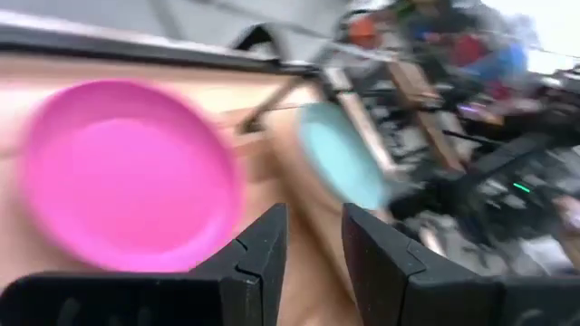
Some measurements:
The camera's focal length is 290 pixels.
Estimate the real-world distance between the spot at (179, 72) and the spot at (82, 21).
[A] 2294 mm
[B] 1366 mm
[C] 813 mm
[D] 484 mm
[B] 1366 mm
From this vantage point, how far off is the spot at (179, 72)?
[A] 801 mm
[B] 190 mm
[C] 1647 mm
[D] 390 mm
[D] 390 mm
How far back from the lens is the spot at (14, 160)?
[A] 145 mm
[B] 529 mm
[C] 344 mm
[D] 224 mm
[D] 224 mm
